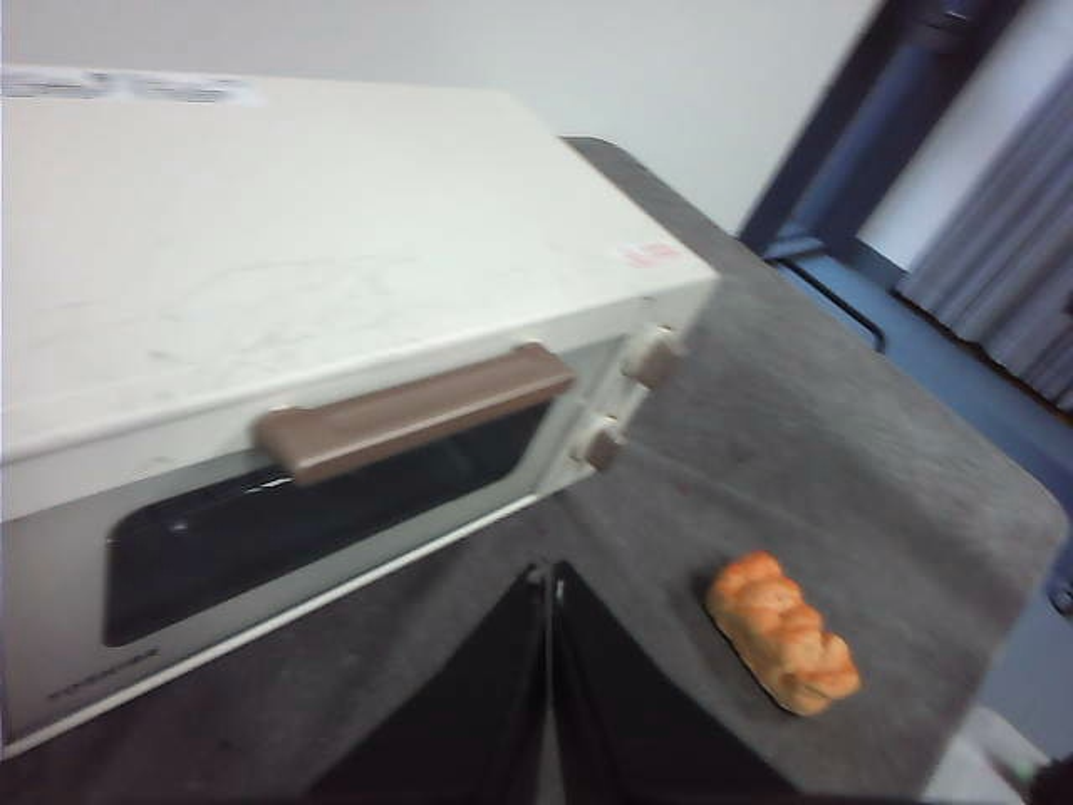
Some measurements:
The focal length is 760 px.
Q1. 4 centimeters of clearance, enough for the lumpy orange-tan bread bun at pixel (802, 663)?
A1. no

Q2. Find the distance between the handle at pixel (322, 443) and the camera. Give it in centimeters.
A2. 25.0 centimeters

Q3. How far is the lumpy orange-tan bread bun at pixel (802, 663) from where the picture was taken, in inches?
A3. 18.3 inches

